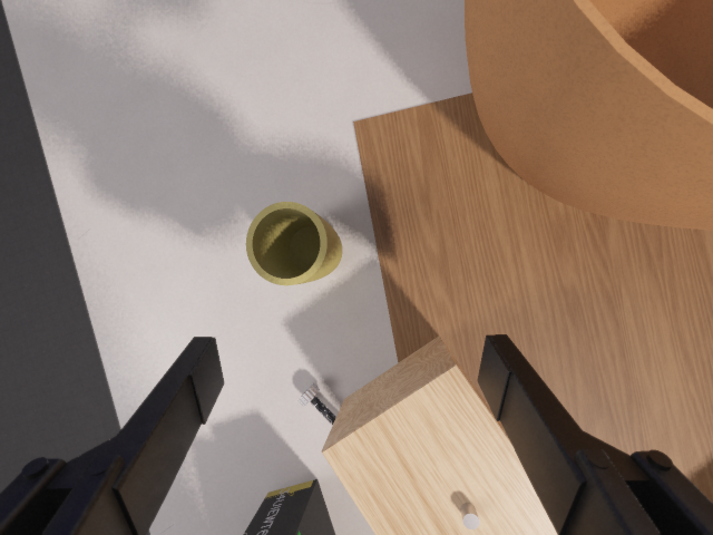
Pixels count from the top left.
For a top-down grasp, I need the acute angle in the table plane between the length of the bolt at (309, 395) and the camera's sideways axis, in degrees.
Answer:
44
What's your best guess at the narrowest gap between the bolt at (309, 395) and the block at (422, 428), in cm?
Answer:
0.7
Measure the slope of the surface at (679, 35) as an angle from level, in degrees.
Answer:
0
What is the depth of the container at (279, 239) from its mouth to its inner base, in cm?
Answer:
5.1
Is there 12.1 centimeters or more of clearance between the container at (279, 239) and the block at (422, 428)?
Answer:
no
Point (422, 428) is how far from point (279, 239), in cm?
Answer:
12.7
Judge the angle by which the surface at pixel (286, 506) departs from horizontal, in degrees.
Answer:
90
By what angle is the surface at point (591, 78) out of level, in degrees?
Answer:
89
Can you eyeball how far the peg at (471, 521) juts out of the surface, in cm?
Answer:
0.7
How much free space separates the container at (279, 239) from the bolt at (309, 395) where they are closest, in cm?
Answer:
6.7
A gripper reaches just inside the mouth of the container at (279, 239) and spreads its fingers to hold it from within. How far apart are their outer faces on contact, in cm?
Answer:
3.5
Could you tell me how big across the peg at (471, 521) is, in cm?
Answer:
0.7
